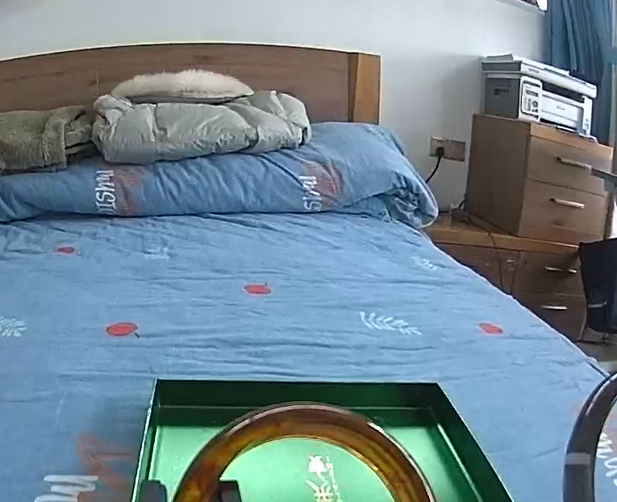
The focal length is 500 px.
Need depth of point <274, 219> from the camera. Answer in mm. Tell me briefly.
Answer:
Point <274, 219> is at a depth of 1309 millimetres.
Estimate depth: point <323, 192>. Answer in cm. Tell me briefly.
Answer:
The estimated depth of point <323, 192> from the camera is 139.0 centimetres.
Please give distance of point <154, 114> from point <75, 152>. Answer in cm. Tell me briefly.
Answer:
The distance from point <154, 114> to point <75, 152> is 24.0 centimetres.
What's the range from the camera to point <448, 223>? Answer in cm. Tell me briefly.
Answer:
Point <448, 223> is at a depth of 179.7 centimetres.
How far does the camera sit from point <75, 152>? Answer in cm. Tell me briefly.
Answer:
The depth of point <75, 152> is 123.9 centimetres.
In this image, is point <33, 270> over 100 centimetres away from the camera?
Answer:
nope
